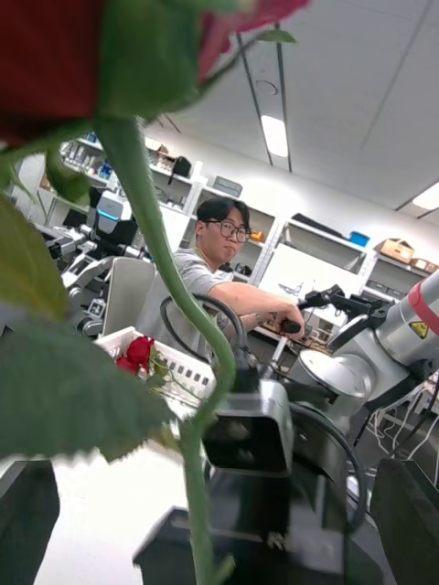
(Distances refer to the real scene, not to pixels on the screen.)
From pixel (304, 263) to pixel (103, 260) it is 1.81 metres.
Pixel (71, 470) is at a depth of 0.58 metres.
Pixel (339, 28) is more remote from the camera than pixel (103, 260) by 0.46 metres.
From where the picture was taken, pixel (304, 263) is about 3.32 metres away.
